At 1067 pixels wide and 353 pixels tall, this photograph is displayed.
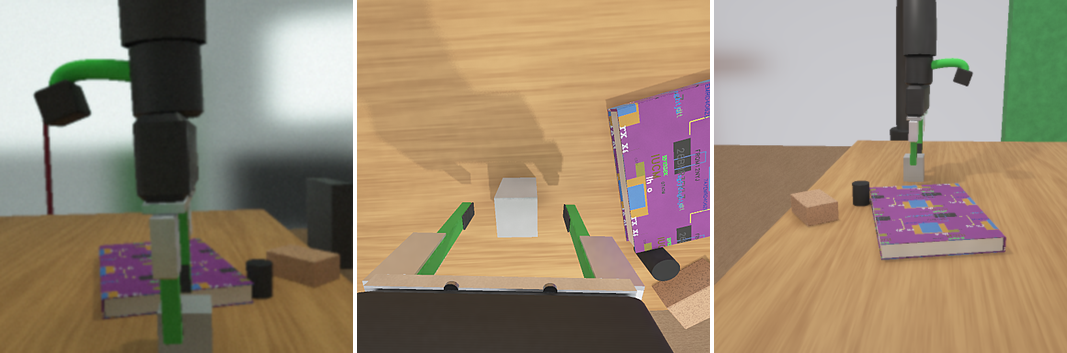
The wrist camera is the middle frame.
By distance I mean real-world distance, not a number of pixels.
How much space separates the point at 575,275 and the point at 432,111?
224mm

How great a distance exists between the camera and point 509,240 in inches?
7.74

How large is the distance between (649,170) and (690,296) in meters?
0.148

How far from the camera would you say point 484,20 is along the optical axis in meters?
0.133

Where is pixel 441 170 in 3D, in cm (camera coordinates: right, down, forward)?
(-8.5, -0.5, 17.0)

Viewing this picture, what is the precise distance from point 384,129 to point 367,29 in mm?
71

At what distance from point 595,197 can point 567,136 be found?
6.8 cm

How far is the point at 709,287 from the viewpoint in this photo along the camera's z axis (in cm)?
18.5

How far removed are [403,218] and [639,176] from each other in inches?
8.97

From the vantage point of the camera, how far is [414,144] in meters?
0.162

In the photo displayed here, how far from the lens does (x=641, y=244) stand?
177 mm

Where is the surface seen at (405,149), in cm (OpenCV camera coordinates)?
(-11.4, -2.4, 16.4)

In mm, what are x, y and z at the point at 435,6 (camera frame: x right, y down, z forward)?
(-70, -122, 130)

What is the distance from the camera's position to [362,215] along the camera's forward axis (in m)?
0.185

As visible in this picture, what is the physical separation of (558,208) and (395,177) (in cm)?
15.9

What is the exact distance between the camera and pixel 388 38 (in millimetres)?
136

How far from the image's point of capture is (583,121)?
0.516ft

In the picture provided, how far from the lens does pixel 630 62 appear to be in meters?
0.143
